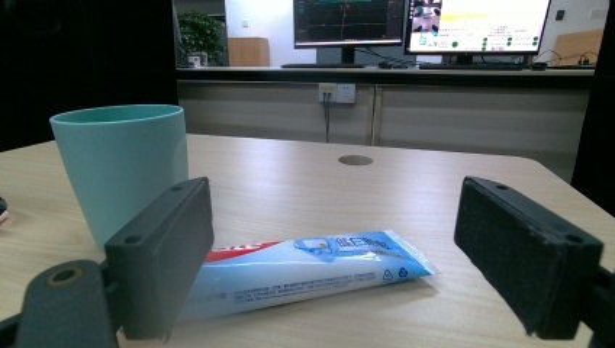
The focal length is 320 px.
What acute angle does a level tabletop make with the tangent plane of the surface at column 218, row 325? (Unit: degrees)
0 degrees
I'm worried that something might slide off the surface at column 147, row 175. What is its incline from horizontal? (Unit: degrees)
84 degrees
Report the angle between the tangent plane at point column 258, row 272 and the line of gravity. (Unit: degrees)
56 degrees
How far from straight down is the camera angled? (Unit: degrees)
70 degrees
